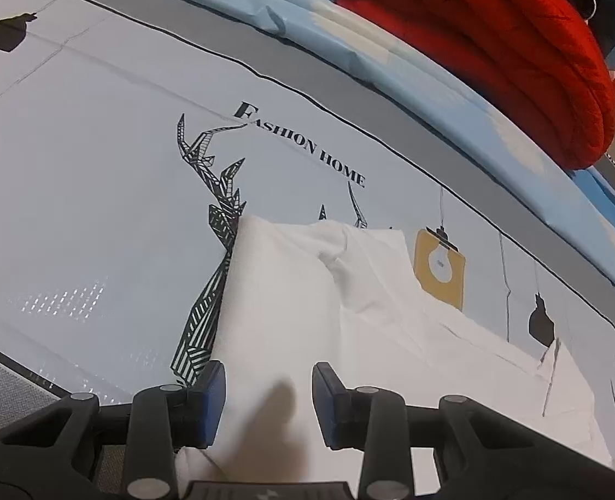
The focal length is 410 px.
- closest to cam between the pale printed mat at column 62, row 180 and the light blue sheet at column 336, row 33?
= pale printed mat
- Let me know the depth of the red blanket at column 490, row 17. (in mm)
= 494
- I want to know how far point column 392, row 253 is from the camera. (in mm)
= 327
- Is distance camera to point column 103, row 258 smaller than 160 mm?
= No.
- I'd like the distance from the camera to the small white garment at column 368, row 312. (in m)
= 0.286
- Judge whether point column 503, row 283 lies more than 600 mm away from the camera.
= No.
